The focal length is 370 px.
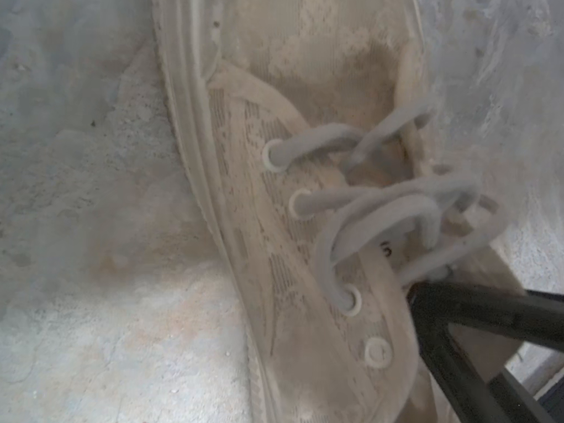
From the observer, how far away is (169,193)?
15.0 centimetres

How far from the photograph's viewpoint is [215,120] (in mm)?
133

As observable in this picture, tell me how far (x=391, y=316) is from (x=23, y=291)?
0.424 ft

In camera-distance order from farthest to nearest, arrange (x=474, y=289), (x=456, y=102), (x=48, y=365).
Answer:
(x=456, y=102)
(x=48, y=365)
(x=474, y=289)

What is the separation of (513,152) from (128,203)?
204 millimetres

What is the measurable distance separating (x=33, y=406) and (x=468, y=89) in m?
0.240

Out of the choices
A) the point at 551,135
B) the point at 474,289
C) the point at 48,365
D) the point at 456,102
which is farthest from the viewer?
the point at 551,135

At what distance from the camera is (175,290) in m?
0.150

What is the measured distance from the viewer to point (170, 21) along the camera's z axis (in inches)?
5.41

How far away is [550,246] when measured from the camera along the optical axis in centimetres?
23.2

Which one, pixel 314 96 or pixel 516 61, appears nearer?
pixel 314 96

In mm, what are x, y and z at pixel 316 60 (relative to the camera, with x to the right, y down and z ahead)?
(13, -55, 158)

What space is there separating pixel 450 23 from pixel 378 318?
0.511ft

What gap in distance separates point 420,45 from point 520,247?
13.3 centimetres

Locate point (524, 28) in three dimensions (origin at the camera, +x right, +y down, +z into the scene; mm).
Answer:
(129, -89, 214)

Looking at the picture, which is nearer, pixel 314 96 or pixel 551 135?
pixel 314 96

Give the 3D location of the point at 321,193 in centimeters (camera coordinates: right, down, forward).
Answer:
(1.2, -0.4, 11.8)

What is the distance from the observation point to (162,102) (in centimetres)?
14.9

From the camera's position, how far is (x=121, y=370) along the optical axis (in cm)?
14.3

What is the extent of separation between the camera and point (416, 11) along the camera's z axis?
0.174 metres

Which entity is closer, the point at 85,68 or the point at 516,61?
the point at 85,68

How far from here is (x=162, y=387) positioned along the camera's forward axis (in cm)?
14.8
